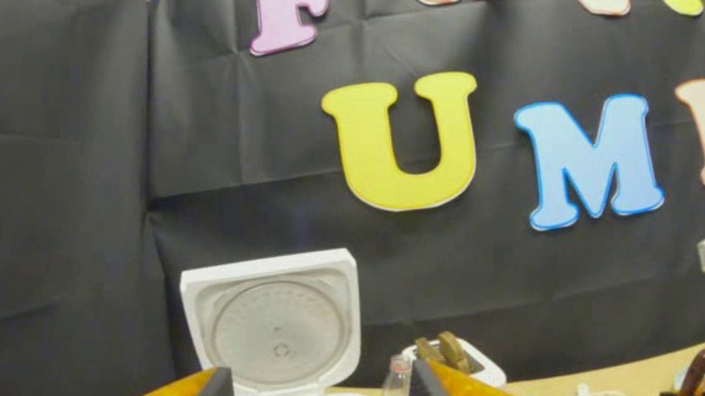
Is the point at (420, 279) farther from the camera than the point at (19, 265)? Yes
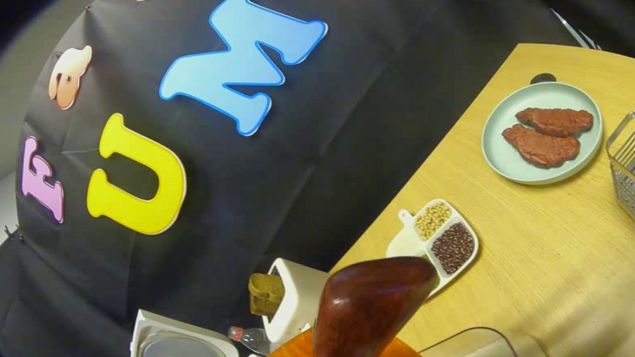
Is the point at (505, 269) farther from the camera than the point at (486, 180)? No
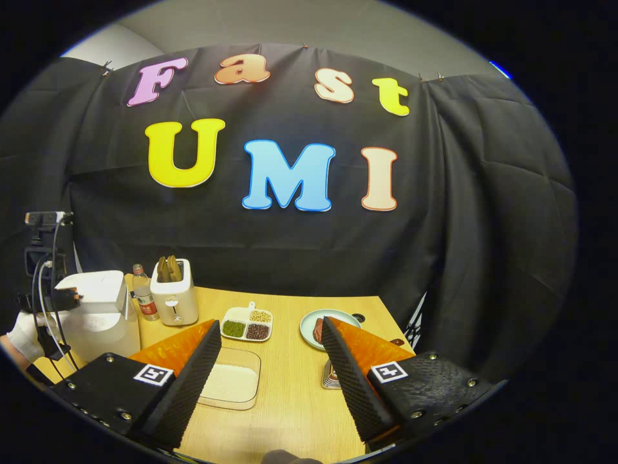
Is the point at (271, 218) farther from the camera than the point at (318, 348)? Yes
